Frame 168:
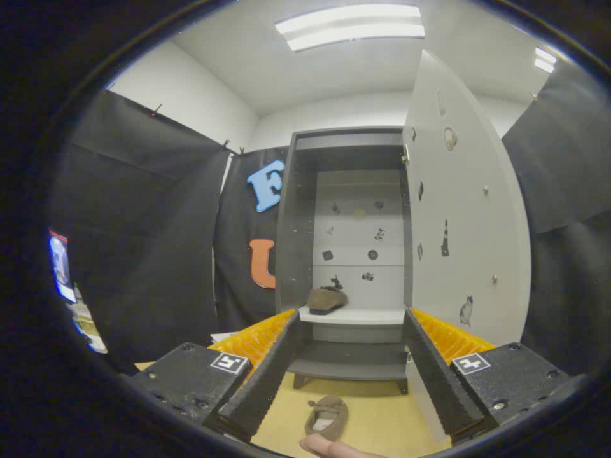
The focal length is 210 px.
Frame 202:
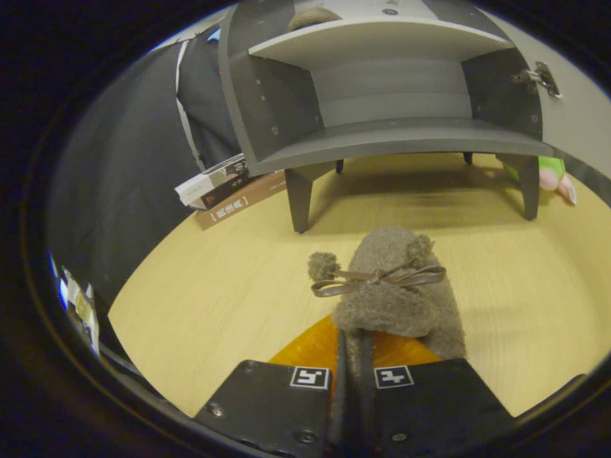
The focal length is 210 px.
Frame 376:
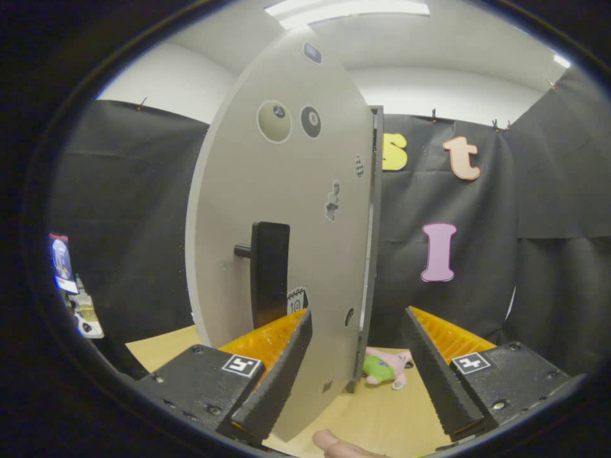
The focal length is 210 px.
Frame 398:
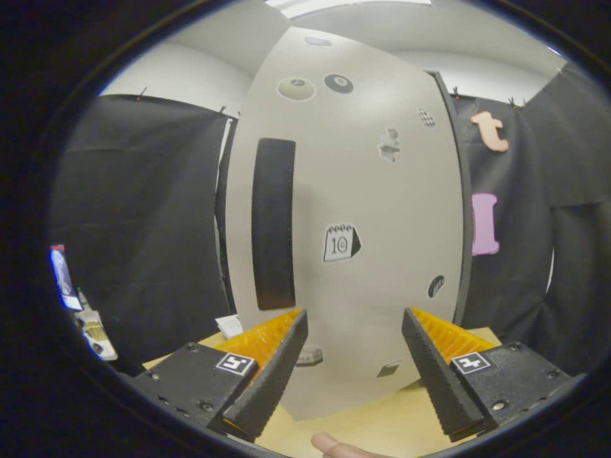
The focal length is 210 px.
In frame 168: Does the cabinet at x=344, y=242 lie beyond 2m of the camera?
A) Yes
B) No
B
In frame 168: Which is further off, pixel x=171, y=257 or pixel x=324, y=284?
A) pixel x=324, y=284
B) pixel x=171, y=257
B
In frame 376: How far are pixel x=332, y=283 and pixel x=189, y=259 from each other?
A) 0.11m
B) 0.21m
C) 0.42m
B
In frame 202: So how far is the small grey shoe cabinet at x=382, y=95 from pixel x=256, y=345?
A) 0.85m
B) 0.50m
B
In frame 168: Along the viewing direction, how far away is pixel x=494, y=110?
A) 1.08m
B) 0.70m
A
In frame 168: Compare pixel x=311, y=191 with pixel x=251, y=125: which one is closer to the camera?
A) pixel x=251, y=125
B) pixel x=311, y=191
B
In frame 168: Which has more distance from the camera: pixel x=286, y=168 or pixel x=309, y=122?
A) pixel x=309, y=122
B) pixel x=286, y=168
A
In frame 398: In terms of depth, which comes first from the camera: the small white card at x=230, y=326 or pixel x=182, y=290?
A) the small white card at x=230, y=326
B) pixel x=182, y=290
A
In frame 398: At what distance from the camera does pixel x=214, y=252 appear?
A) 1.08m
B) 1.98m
A
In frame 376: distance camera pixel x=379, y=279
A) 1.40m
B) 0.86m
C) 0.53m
B
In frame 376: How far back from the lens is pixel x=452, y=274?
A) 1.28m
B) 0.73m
B
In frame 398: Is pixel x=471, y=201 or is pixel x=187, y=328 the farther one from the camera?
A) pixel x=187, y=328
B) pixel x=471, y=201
A
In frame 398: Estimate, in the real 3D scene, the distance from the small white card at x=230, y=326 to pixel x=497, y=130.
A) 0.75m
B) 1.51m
B
